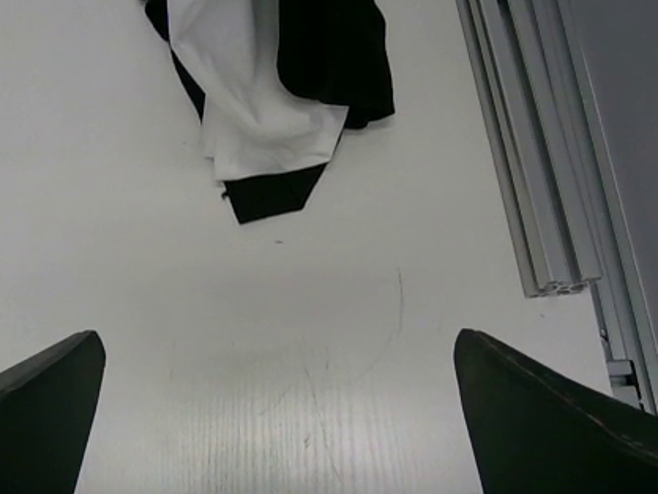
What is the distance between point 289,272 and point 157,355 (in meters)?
0.111

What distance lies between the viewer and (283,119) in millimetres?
416

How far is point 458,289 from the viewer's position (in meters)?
0.448

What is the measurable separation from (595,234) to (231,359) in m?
0.262

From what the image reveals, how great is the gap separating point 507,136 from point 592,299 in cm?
13.3

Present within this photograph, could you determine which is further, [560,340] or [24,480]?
[560,340]

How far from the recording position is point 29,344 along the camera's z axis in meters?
0.413

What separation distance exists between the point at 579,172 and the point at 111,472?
38.1 cm

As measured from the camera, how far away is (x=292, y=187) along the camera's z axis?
466 mm

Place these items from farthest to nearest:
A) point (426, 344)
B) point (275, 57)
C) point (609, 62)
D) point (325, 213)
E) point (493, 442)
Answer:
1. point (609, 62)
2. point (325, 213)
3. point (426, 344)
4. point (275, 57)
5. point (493, 442)

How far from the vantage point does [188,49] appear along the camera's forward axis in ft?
1.130

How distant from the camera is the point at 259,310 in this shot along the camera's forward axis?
43.3 centimetres

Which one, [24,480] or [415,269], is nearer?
[24,480]

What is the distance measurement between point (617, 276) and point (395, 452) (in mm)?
209

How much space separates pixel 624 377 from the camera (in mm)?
439

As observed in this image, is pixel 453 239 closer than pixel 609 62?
Yes

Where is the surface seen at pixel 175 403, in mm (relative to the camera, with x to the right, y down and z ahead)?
(-103, 106, 405)

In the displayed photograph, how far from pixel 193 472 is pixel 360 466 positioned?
109 millimetres

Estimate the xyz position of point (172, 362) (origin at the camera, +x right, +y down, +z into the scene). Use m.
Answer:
(-0.108, 0.080, 0.415)

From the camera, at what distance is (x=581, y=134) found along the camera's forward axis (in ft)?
1.658

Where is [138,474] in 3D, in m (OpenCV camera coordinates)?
(-0.125, 0.148, 0.387)

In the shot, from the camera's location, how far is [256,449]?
1.305 ft

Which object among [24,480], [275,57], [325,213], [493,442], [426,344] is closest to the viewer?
[24,480]
